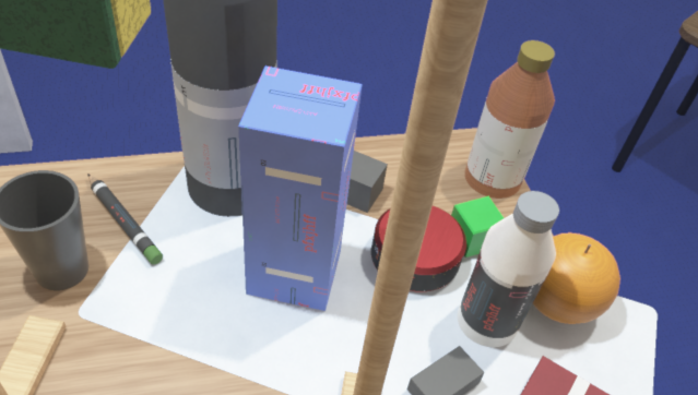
Q1. Pick the nearer of the cup at (x=52, y=242) and the spot at pixel (x=537, y=115).
A1. The cup at (x=52, y=242).

Q2. Pick the nearer of the spot at pixel (x=231, y=174) and the spot at pixel (x=380, y=384).
A2. The spot at pixel (x=380, y=384).

Q3. Pick the nearer of the spot at pixel (x=650, y=84) and the spot at pixel (x=303, y=295).
A3. The spot at pixel (x=303, y=295).

Q4. Pick the nearer of the spot at pixel (x=518, y=74) and the bottle at (x=509, y=272).
A4. The bottle at (x=509, y=272).

Q5. what is distance of the spot at pixel (x=180, y=366) to the camera
Use centimetres. Round it.
A5. Approx. 56 centimetres.

Q6. Could you tell me how far apart the bottle at (x=509, y=272) and the spot at pixel (x=537, y=115) really are? Use centimetres. Round it.
A6. Approx. 18 centimetres.

Q7. If you measured straight from the cup at (x=52, y=242) to the spot at pixel (x=303, y=295) with a ruler, what would you get? Use centimetres. Round it.
A7. Approx. 21 centimetres.

